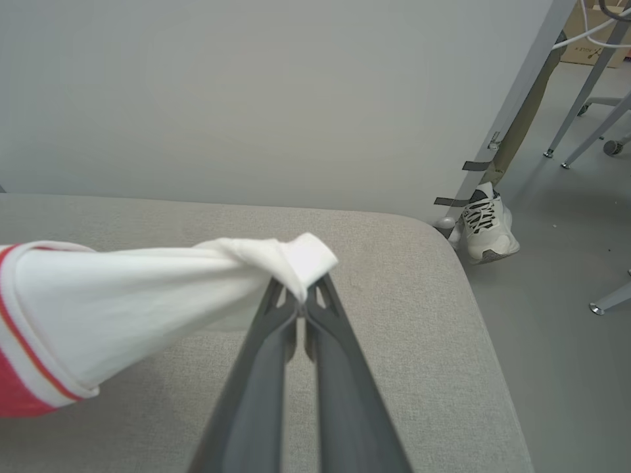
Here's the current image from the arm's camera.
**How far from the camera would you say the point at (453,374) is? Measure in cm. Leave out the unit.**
37.0

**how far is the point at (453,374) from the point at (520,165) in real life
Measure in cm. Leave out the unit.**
131.0

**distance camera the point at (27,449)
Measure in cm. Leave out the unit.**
26.5

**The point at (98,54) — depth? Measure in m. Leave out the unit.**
0.513

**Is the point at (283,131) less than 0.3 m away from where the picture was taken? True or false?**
False.

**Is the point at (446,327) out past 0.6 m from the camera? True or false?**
False.

